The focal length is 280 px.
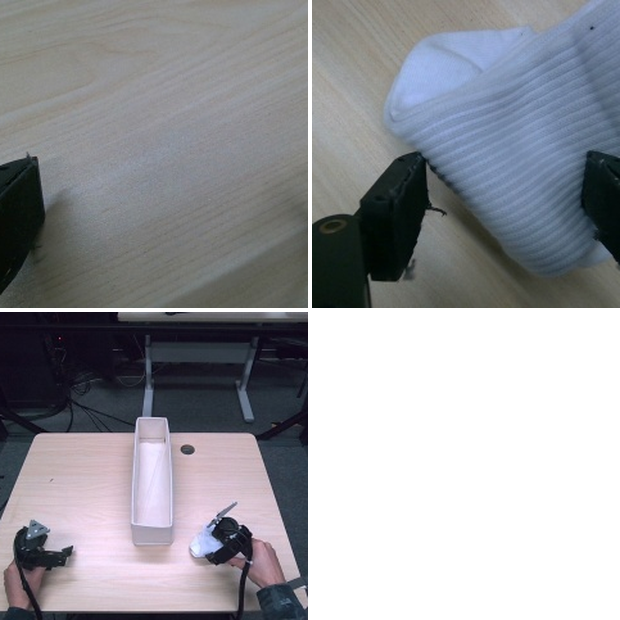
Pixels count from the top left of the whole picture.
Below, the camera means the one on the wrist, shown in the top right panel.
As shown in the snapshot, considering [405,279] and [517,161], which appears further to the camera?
[405,279]

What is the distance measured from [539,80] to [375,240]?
72 millimetres

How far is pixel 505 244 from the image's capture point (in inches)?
4.14

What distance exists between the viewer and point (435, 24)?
127mm

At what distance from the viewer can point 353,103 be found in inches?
5.10

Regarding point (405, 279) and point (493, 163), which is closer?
point (493, 163)

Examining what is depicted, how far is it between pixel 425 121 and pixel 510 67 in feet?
0.110

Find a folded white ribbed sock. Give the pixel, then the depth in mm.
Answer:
(543, 96), 98 mm

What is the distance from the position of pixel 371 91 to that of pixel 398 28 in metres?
0.031

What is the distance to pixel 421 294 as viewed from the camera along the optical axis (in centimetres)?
12.4

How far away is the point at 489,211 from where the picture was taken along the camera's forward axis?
0.101m

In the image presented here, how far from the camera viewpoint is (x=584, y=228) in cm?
8.9

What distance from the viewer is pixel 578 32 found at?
9.4 centimetres

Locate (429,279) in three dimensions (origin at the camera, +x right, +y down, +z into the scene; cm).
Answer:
(-1.6, 5.5, 12.4)

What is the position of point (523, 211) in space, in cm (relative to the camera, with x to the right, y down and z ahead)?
(2.1, 2.1, 10.0)

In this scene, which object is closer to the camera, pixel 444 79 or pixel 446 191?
pixel 444 79

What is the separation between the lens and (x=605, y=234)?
79 millimetres

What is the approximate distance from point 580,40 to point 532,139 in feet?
0.126
